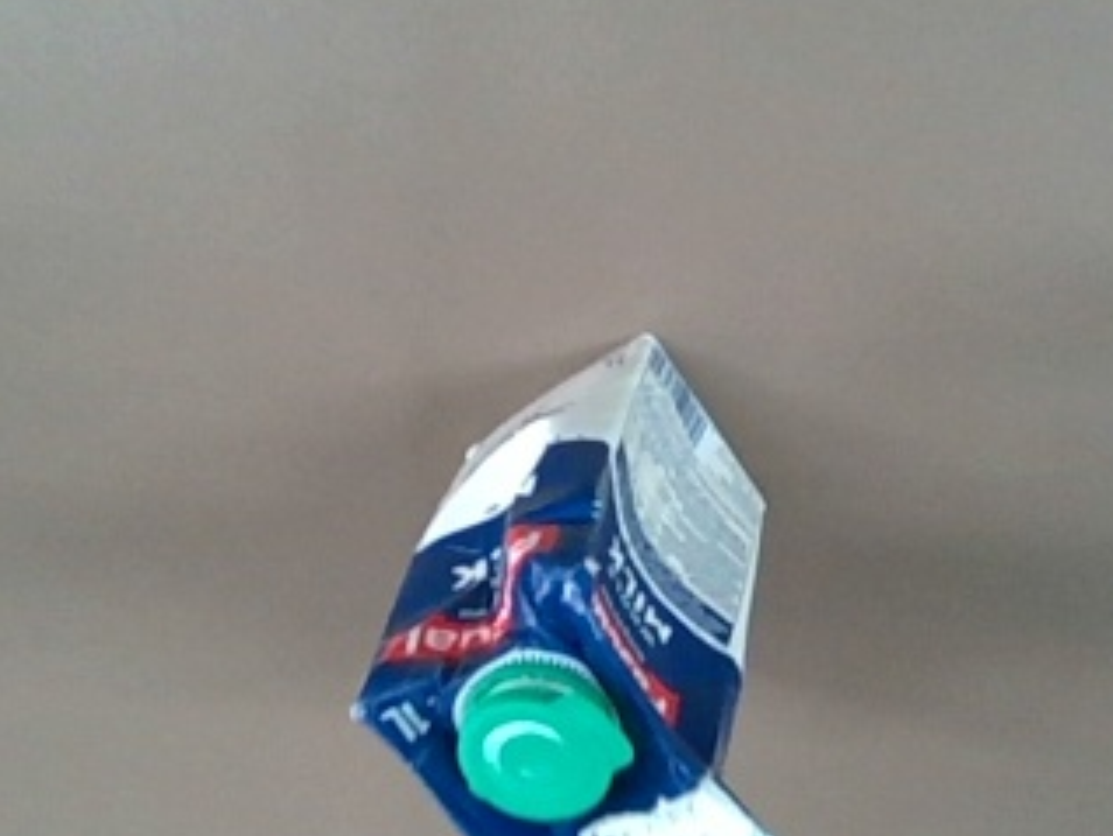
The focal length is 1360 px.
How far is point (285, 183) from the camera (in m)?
0.423
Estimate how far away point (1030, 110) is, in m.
0.393
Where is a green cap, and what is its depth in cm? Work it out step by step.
Location: (544, 743)
Edges: (497, 658), (577, 817)
Size in the image = sqrt((577 - 497)^2 + (817 - 658)^2) = 178 px
Actual size ≈ 3.6 cm
Distance from the camera = focal length * actual size / size in the image = 1360 * 3.6 / 178 = 27.5 cm
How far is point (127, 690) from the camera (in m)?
0.487
